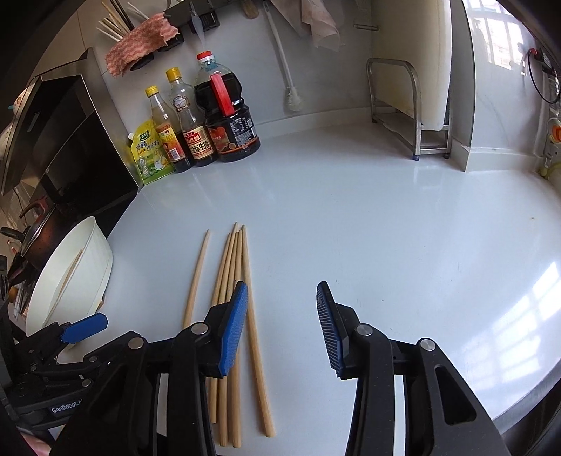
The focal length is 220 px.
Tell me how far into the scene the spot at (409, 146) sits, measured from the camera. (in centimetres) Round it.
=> Estimated at 30cm.
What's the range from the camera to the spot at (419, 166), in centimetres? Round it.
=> 28cm.
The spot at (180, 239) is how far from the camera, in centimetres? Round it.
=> The spot at (180, 239) sits about 30cm away.
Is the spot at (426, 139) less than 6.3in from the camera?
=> Nope.
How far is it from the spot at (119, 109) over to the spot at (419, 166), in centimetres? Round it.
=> I get 75cm.
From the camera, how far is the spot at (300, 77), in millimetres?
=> Depth: 390mm.
